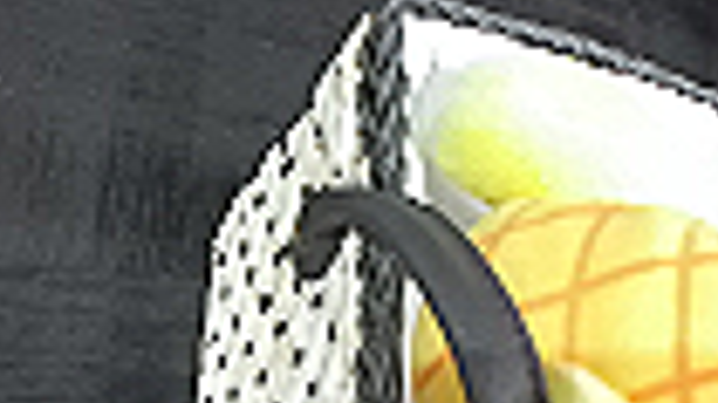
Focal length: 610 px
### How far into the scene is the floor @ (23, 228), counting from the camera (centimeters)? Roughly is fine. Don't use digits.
sixty-eight centimetres

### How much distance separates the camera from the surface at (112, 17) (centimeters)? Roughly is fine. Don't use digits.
seventy-seven centimetres

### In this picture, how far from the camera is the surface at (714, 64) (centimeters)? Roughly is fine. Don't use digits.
one hundred thirty-five centimetres

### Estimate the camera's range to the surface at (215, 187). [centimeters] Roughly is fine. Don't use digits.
seventy-eight centimetres

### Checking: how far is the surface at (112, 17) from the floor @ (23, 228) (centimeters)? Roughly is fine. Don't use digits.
twenty-eight centimetres

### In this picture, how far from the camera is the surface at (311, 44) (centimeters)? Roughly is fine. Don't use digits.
eighty-nine centimetres

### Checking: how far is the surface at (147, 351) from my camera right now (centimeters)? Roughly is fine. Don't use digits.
seventy centimetres

